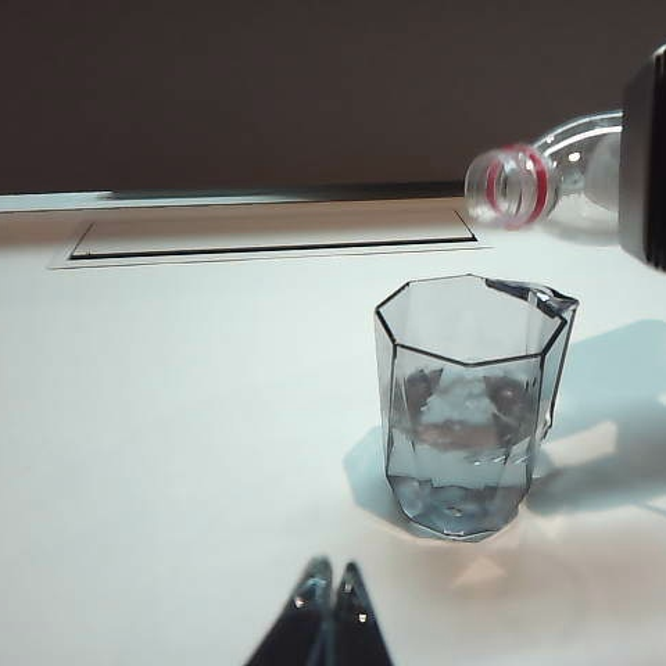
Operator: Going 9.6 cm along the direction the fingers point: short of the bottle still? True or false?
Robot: True.
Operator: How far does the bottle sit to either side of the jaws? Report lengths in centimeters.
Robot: 7.7 cm right.
